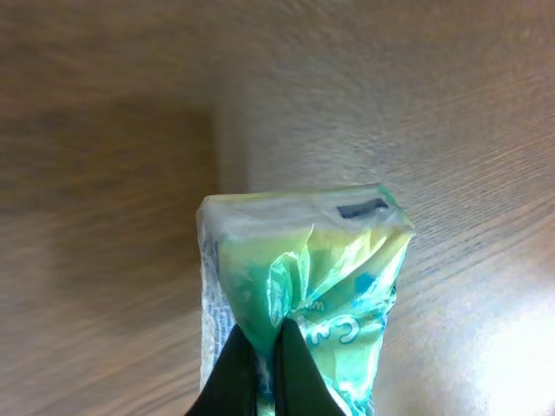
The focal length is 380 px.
Prompt: Less than 0.2 m between the lens and the point at (552, 307)?
[A] Yes
[B] No
Response: B

Prompt: The point at (135, 109) to the point at (47, 44), how far?
[A] 0.046 m
[B] 0.025 m
[C] 0.014 m
Response: B

Prompt: Are the camera and the point at (383, 65) separated by more than 0.3 m?
[A] No
[B] Yes
Response: A

Prompt: Find out if the point at (232, 178) is farther than 0.06 m from the camera
[A] No
[B] Yes
Response: B

Prompt: In this picture, how far from the camera is the point at (526, 259)?
[A] 0.174 m
[B] 0.261 m
Response: B

